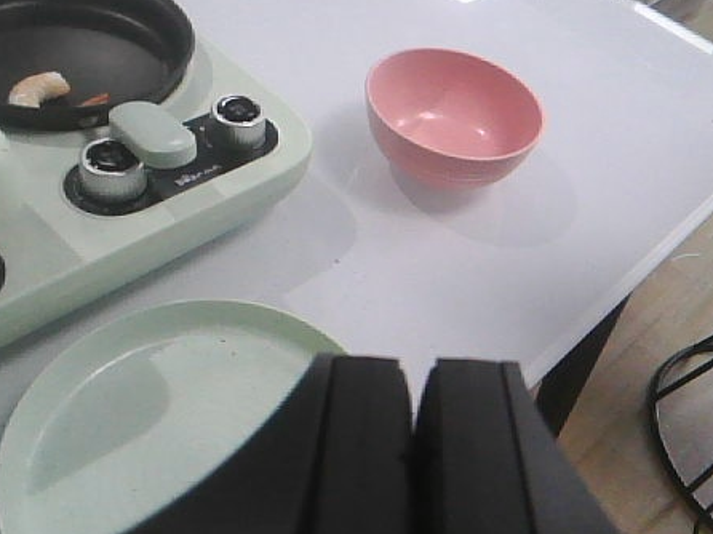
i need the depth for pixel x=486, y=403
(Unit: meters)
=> 0.099 meters.
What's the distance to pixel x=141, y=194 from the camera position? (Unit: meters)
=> 0.447 meters.
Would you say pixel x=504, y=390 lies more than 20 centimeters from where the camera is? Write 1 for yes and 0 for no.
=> 0
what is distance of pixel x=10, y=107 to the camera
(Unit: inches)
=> 17.9 inches.
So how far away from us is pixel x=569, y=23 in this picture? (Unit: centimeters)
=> 80.3 centimeters.
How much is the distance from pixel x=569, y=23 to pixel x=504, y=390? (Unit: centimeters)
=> 77.9 centimeters.
